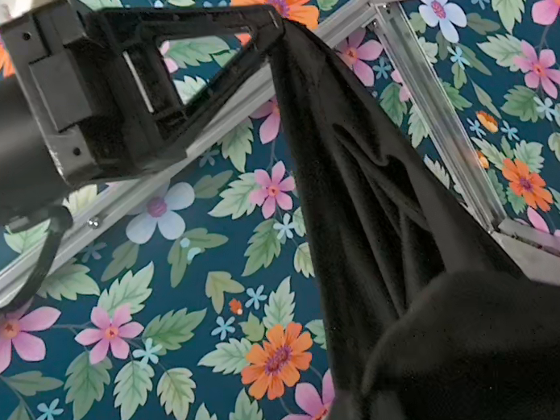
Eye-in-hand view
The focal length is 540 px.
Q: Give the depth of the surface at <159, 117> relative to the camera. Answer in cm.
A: 24cm
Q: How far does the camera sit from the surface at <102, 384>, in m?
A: 0.73m
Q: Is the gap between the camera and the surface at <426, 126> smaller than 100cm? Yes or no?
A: yes
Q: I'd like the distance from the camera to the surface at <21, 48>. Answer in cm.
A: 21cm
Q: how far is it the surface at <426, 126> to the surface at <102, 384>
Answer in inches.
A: 21in
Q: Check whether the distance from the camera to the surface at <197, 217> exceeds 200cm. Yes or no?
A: no
